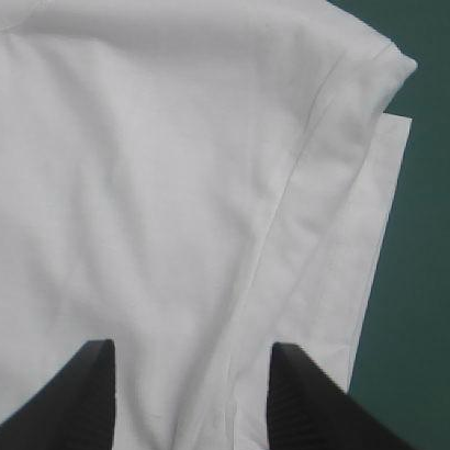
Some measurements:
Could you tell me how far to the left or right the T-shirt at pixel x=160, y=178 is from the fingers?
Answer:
The lateral move that lines the hand up with the T-shirt at pixel x=160, y=178 is 1.6 cm left.
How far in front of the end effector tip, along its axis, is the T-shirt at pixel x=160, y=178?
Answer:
The fingertips would come level with the T-shirt at pixel x=160, y=178 after a forward move of 20.5 cm.
